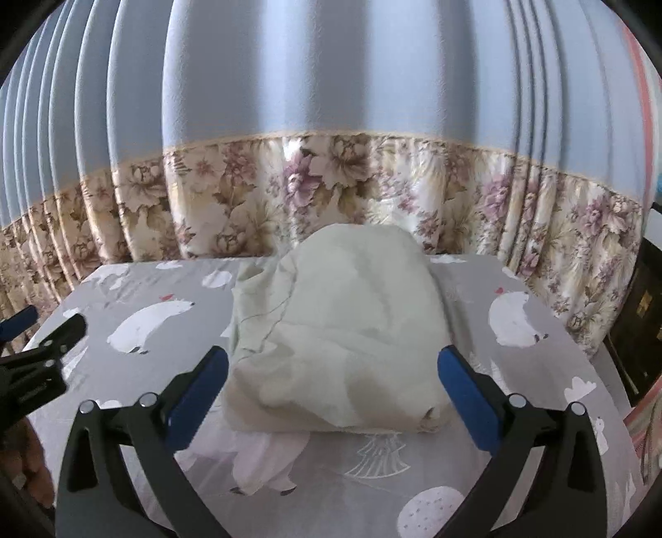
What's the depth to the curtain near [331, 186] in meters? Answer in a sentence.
The depth of the curtain near [331, 186] is 0.511 meters.
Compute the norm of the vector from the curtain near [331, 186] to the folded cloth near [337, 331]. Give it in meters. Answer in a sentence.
Going straight from the curtain near [331, 186] to the folded cloth near [337, 331] covers 0.368 meters.
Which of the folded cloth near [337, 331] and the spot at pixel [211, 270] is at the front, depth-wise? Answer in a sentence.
Between the folded cloth near [337, 331] and the spot at pixel [211, 270], the one that comes first in depth is the folded cloth near [337, 331].
